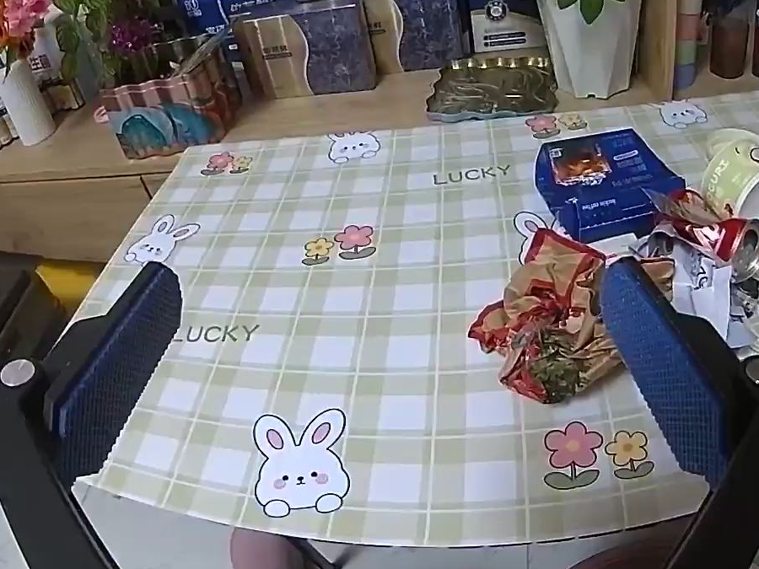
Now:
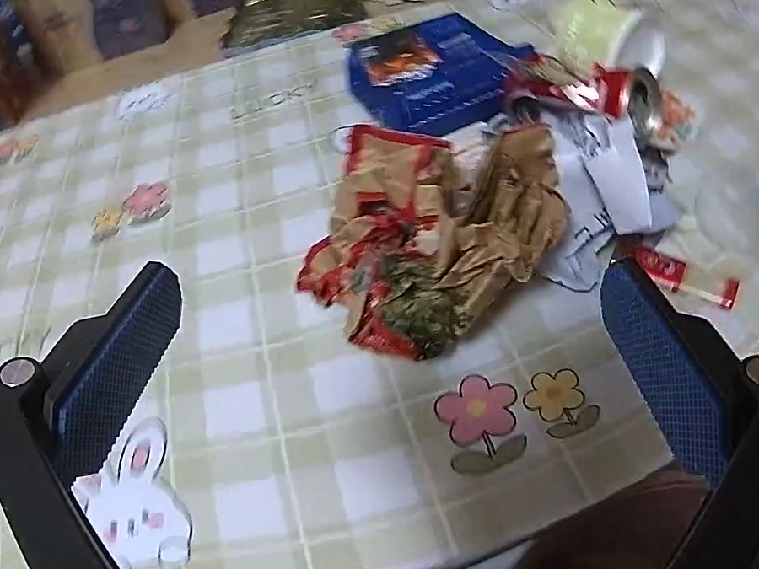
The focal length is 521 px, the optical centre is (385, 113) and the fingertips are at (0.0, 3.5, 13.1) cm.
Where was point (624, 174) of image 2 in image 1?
[715, 306]
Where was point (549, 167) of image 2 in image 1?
[667, 289]
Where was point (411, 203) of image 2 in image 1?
[569, 294]
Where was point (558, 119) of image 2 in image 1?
[685, 251]
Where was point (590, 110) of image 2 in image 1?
[707, 251]
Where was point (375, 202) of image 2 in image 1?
[544, 288]
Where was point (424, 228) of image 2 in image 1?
[573, 315]
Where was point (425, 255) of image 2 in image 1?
[570, 333]
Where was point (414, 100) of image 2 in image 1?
[585, 210]
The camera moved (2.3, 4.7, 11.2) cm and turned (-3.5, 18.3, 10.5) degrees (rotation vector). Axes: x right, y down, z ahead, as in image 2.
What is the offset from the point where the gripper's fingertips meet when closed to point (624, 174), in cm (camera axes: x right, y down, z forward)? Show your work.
Match in image 1: (715, 306)
Lens distortion: too large to triangulate
Depth by eye: about 23.4 cm
Right of the camera: about 11.7 cm
Down from the camera: about 3.0 cm
From the fingertips = (right, down, depth) - fingertips = (11.7, 3.0, 23.4) - (0.0, 3.5, 13.1) = (11.7, -0.5, 10.3) cm
Is that point where the fingertips would close? no
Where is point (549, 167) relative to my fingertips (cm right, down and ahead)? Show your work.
Match in image 1: (667, 289)
Lens distortion: too large to triangulate
Depth by eye: about 25.4 cm
Right of the camera: about 8.3 cm
Down from the camera: about 2.7 cm
From the fingertips = (right, down, depth) - fingertips = (8.3, 2.7, 25.4) - (0.0, 3.5, 13.1) = (8.3, -0.8, 12.3) cm
Is that point where the fingertips would close? no
